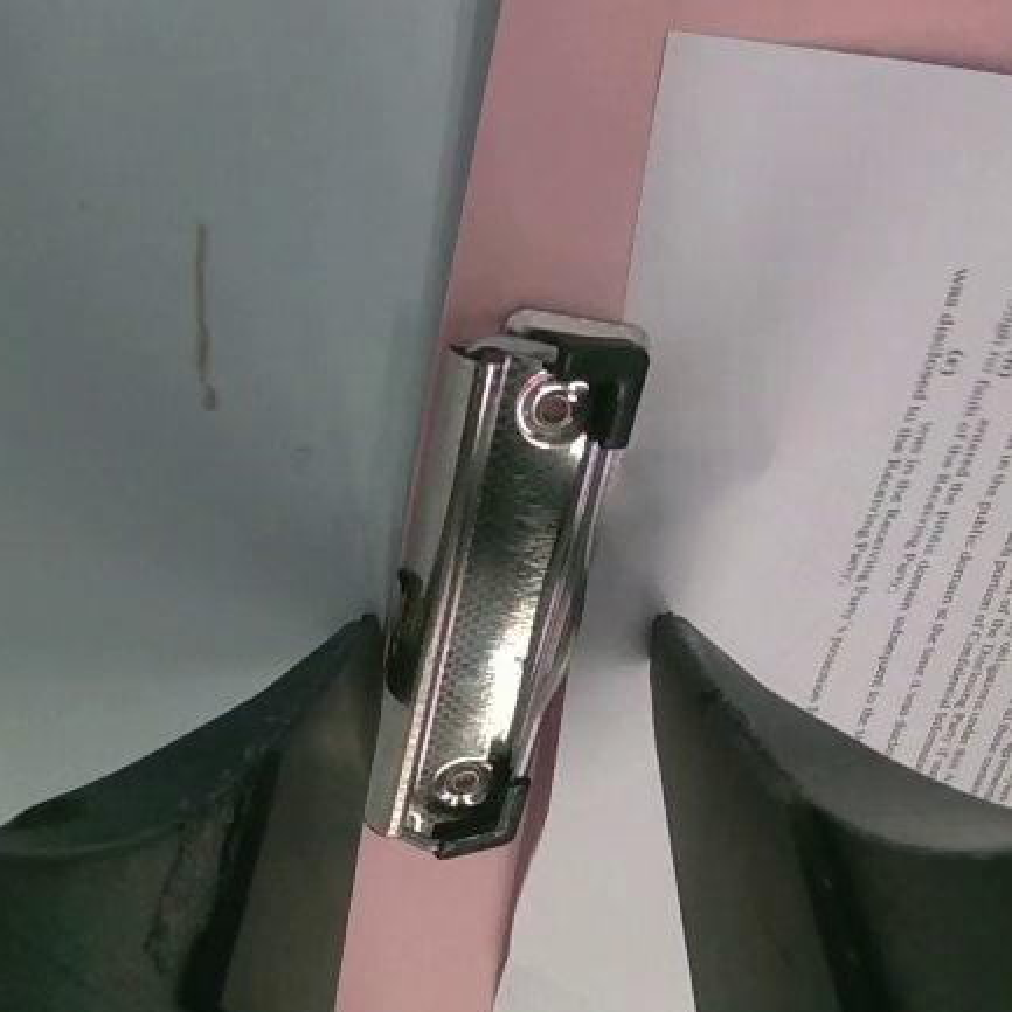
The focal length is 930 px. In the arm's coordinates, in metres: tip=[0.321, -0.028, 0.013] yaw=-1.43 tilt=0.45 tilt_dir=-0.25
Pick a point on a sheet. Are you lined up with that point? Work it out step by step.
Sheet: pixel (938, 431)
Going straight down, the gripper lands at: (508, 622)
Gap right in the picture ≈ 0.074 m
Gap up in the picture ≈ 0.025 m
Picture right, in the arm's axes = (cos(yaw), sin(yaw)) = (cos(-1.43), sin(-1.43)) = (0.140, -0.990)
Picture up, in the arm's axes = (-sin(yaw), cos(yaw)) = (0.990, 0.140)
Move = gap right * picture right + gap up * picture up = 0.074 * (0.140, -0.990) + 0.025 * (0.990, 0.140) = (0.035, -0.070) m
New position = tip + move = (0.321, -0.028) + (0.035, -0.070) = (0.356, -0.098) m
Length of the move = sqrt(0.035^2 + (-0.070)^2) = 0.078 m
Lined up (within 0.02 m)? 0.078 >= 0.02, so no
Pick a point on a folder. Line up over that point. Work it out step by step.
Folder: pixel (562, 104)
Going straight down, the gripper lands at: (508, 622)
Gap right in the picture ≈ 0.009 m
Gap up in the picture ≈ 0.077 m
Picture right, in the arm's axes = (cos(yaw), sin(yaw)) = (cos(-1.43), sin(-1.43)) = (0.140, -0.990)
Picture up, in the arm's axes = (-sin(yaw), cos(yaw)) = (0.990, 0.140)
Move = gap right * picture right + gap up * picture up = 0.009 * (0.140, -0.990) + 0.077 * (0.990, 0.140) = (0.077, 0.002) m
New position = tip + move = (0.321, -0.028) + (0.077, 0.002) = (0.398, -0.026) m
Length of the move = sqrt(0.077^2 + 0.002^2) = 0.077 m
Lined up before the move (within 0.02 m)? 0.077 >= 0.02, so no
